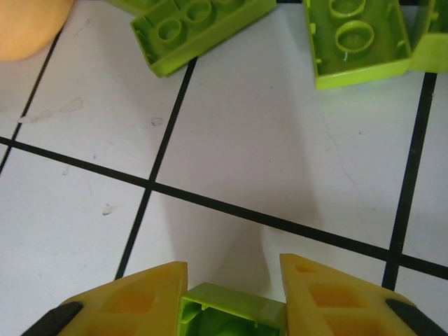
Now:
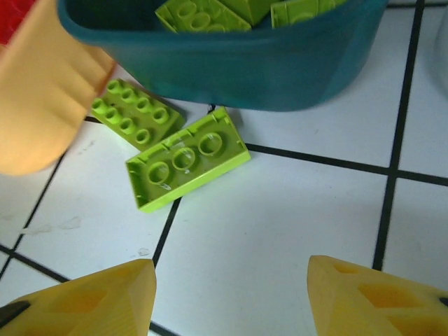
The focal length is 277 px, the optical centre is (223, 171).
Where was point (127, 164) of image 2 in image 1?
[132, 24]
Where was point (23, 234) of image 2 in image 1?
[21, 123]
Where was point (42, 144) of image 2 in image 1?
[30, 13]
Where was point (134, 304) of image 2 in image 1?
on the gripper
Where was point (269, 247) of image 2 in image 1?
[299, 98]
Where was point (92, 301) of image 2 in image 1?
on the gripper
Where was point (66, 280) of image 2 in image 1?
[73, 161]
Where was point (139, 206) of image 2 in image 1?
[150, 63]
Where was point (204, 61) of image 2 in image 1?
out of view
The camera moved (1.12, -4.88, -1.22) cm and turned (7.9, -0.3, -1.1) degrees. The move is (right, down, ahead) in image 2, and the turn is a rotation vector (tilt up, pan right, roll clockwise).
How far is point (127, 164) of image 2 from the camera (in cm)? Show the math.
Match in image 1: (132, 24)
Lens distortion: small
With the camera's turn undone = (132, 24) rotated by (-7.9, 0.3, 1.1) degrees = (141, 69)
Parallax in y = 69 - 164 = -95 px
Pixels from centre = 69 - 171 = -102 px
Depth = (focal length * move down - pixels from centre * move ahead) / parallax = (277 * (-4.88) - (-102) * (-1.22)) / (-95) = (-1351.76 - 124.44) / (-95) = -1476.2 / (-95) = 15.5 cm
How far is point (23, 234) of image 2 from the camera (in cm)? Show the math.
Match in image 1: (21, 123)
Lens distortion: small
With the camera's turn undone = (21, 123) rotated by (-7.9, 0.3, 1.1) degrees = (27, 158)
Parallax in y = 158 - 234 = -76 px
Pixels from centre = 158 - 171 = -13 px
Depth = (focal length * move down - pixels from centre * move ahead) / parallax = (277 * (-4.88) - (-13) * (-1.22)) / (-76) = (-1351.76 - 15.86) / (-76) = -1367.62 / (-76) = 18.0 cm
